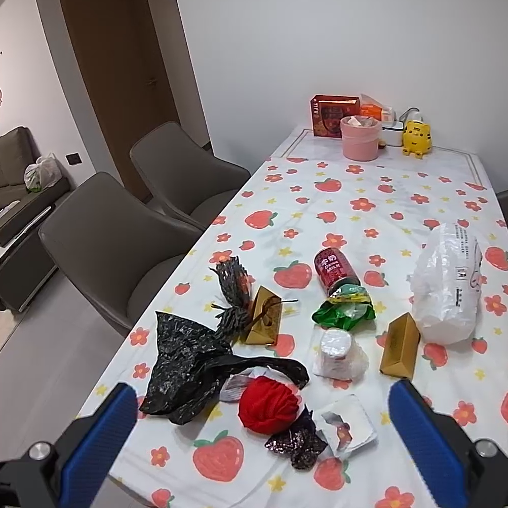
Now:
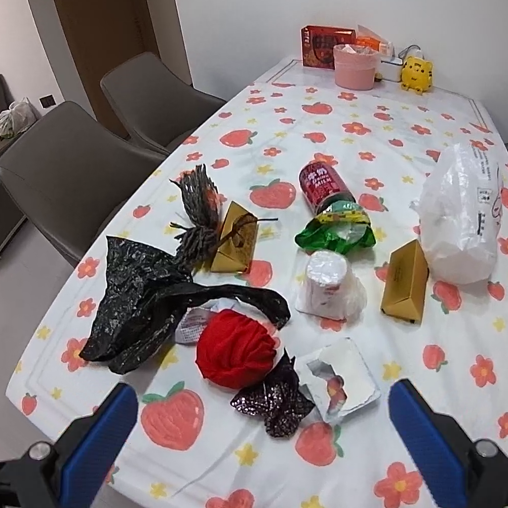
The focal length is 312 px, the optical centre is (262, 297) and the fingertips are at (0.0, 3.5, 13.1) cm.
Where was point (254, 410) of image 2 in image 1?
[283, 450]
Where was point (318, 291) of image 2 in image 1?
[330, 360]
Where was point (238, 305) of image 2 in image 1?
[269, 372]
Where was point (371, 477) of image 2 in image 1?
[372, 498]
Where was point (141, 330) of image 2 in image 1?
[192, 391]
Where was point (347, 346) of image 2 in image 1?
[352, 401]
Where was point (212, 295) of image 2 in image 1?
[249, 364]
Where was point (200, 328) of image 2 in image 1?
[240, 390]
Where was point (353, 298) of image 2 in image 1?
[356, 364]
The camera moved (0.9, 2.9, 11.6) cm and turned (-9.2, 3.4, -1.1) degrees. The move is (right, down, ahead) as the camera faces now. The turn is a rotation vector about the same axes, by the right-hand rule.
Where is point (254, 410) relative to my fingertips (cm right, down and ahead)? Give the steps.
Match in image 1: (283, 450)
Lens distortion: too large to triangulate
Depth by eye ≈ 30.6 cm
Right of the camera ≈ -0.8 cm
Down from the camera ≈ 11.6 cm
From the fingertips = (right, down, depth) - fingertips = (-0.8, 11.6, 30.6) - (0.0, 3.5, 13.1) = (-0.8, 8.1, 17.5) cm
Is that point where the fingertips would close? no
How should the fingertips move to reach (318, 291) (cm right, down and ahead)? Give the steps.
Match in image 1: (330, 360)
Lens distortion: too large to triangulate
Depth by eye ≈ 34.0 cm
Right of the camera ≈ 6.3 cm
Down from the camera ≈ -0.7 cm
From the fingertips = (right, down, depth) - fingertips = (6.3, -0.7, 34.0) - (0.0, 3.5, 13.1) = (6.3, -4.2, 20.9) cm
Is that point where the fingertips would close? no
